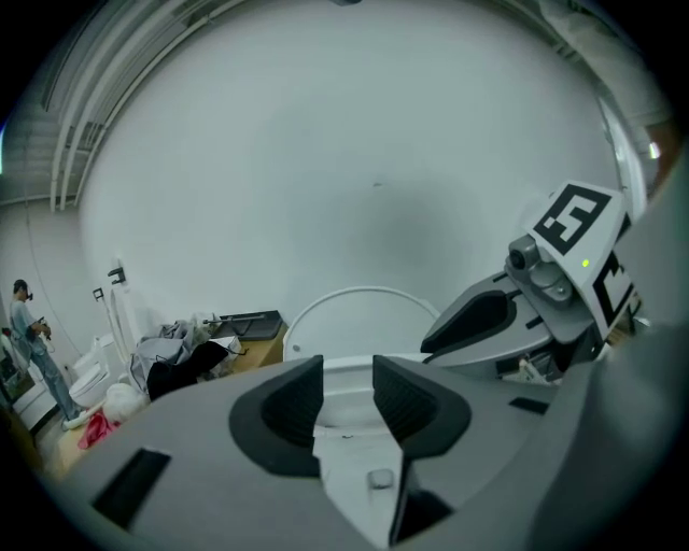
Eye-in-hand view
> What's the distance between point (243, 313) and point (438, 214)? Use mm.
754 mm
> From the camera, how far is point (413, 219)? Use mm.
436 mm
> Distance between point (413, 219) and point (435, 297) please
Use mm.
262 mm
